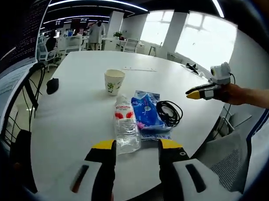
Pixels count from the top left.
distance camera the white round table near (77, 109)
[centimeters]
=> around 25 cm
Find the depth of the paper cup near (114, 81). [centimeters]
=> around 29 cm
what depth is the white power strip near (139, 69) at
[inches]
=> around 25 in
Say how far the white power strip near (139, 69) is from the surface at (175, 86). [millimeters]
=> around 274 mm
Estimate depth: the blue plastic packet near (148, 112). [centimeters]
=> around 28 cm
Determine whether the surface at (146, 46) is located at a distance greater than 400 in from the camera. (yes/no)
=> no
